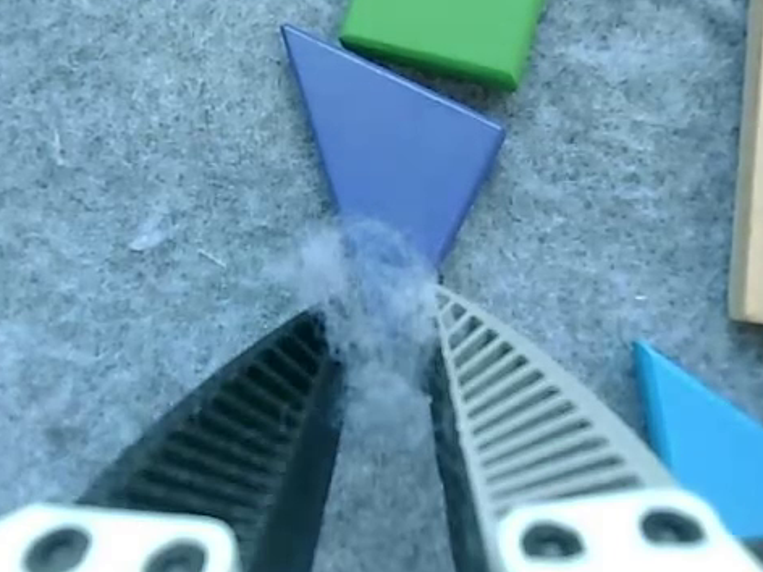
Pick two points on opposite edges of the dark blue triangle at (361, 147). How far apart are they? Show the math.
Real size ≈ 2.5 cm
Edge pixels: (334, 201), (398, 76)
Size in pixels = √((398 - 334)² + (201 - 76)²) = 140 px
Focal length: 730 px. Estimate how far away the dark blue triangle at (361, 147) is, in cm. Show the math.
Depth = focal length · real size / size in pixels = 730 · 2.5 / 140 = 13.0 cm
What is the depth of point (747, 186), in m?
0.13
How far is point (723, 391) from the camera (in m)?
0.13
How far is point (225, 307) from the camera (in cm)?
13.8
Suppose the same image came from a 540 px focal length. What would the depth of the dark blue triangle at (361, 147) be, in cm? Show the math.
Depth = focal length · real size / size in pixels = 540 · 2.5 / 140 = 9.6 cm
